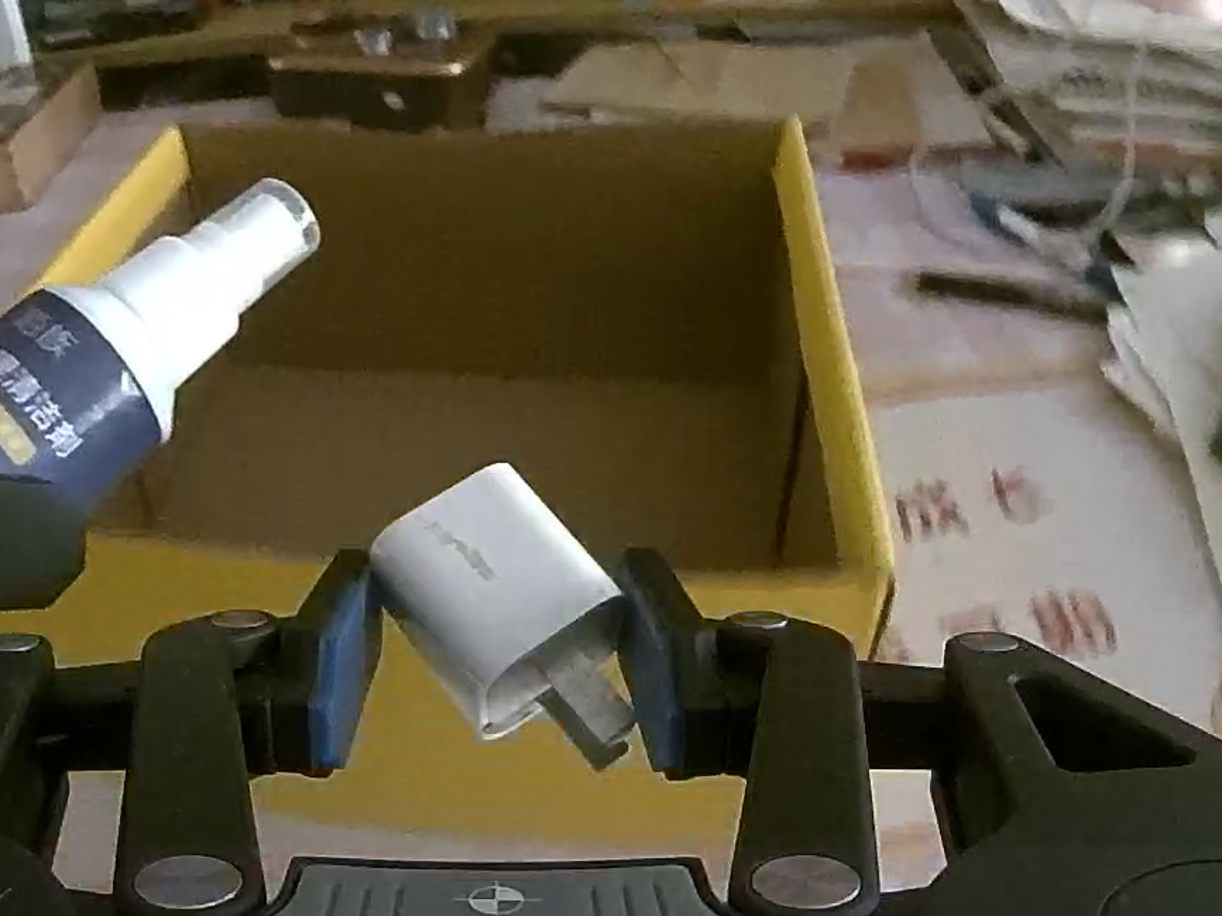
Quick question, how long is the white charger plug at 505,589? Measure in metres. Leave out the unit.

0.042

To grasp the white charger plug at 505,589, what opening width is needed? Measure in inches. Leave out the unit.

1.0

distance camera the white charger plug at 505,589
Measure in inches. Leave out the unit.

5.2

